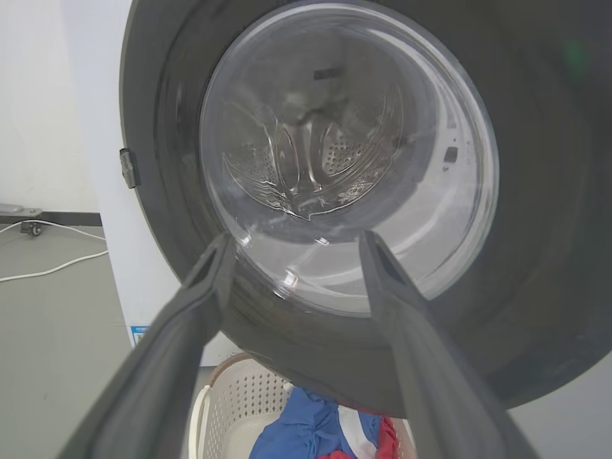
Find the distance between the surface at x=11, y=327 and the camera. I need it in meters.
approx. 0.69 meters

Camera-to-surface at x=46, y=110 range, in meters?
approx. 0.87 meters

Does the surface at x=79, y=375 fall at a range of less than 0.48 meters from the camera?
no

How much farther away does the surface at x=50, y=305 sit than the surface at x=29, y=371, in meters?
approx. 0.15 meters

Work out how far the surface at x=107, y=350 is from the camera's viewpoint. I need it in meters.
approx. 0.67 meters

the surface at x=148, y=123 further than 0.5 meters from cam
no

